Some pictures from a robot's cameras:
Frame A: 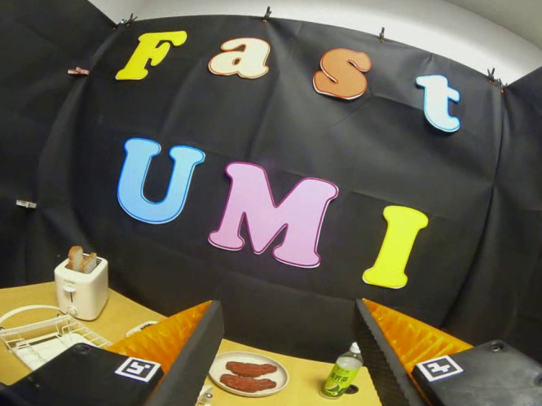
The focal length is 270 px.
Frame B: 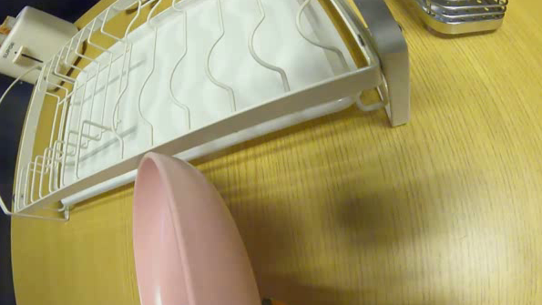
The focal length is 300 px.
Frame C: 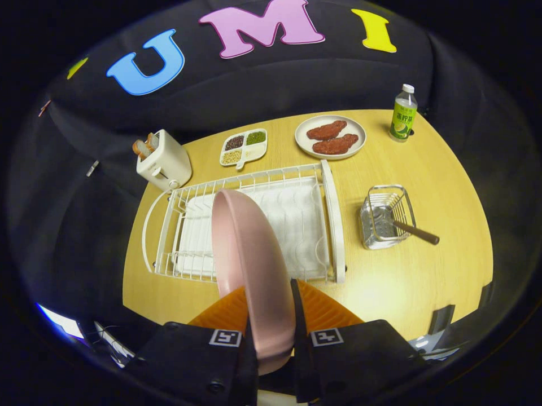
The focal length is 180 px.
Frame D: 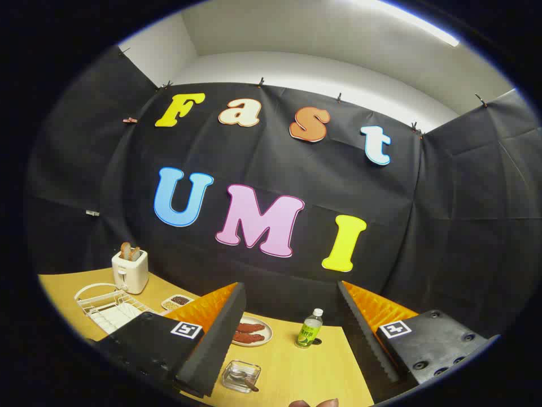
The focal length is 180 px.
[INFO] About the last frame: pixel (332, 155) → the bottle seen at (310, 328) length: 824 millimetres
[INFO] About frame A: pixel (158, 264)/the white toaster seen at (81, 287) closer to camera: the white toaster seen at (81, 287)
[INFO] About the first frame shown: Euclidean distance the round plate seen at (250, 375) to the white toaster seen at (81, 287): 490 millimetres
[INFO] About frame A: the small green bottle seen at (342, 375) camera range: 443 millimetres
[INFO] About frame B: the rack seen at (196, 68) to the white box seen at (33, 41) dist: 352 millimetres
